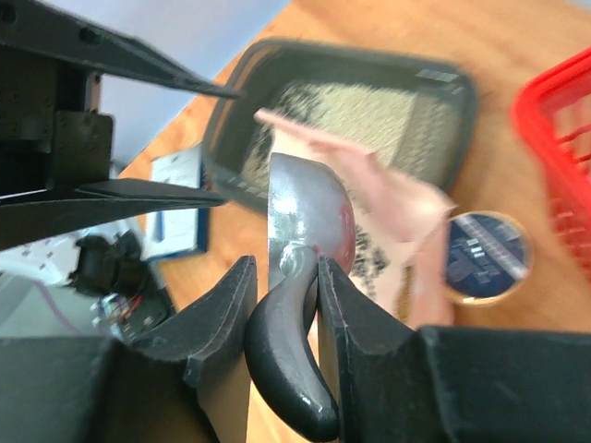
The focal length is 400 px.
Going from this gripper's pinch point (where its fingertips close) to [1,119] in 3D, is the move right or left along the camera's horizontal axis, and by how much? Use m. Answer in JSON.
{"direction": "left", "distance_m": 0.113}

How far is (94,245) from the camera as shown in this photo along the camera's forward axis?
580 millimetres

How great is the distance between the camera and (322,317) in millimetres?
105

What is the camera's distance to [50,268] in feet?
1.728

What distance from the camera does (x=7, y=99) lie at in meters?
0.161

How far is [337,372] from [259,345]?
31 millimetres

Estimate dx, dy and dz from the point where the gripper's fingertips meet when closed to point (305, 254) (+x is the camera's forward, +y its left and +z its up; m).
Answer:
(0.004, -0.014, 0.005)

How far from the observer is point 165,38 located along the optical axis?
72.8 cm

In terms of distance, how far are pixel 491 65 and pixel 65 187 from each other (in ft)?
1.792

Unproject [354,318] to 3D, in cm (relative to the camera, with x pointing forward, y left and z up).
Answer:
(8.8, -1.3, -2.1)

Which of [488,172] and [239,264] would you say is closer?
[239,264]

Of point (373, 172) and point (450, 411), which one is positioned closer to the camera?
point (450, 411)

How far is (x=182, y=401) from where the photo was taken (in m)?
0.053

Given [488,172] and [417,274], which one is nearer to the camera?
[417,274]

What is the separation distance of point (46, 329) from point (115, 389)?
34.69 inches

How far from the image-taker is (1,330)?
0.817m

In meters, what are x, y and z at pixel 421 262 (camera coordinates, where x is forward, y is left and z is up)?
(0.295, -0.093, -0.030)

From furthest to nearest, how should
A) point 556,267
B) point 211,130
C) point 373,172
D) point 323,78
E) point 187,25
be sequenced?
point 187,25 > point 323,78 > point 211,130 > point 556,267 > point 373,172

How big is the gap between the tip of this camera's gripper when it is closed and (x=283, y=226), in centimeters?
2.3

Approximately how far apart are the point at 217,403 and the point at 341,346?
2.4cm

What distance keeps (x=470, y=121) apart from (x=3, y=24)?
445mm

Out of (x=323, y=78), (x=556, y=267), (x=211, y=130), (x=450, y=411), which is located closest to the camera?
(x=450, y=411)

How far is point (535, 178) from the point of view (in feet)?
1.546

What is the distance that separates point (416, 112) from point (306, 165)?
354 mm

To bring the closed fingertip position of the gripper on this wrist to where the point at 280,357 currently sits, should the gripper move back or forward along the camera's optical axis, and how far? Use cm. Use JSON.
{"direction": "back", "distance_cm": 5.4}

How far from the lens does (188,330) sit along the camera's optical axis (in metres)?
0.079

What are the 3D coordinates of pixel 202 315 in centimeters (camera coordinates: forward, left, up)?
(8.9, 2.1, -2.1)
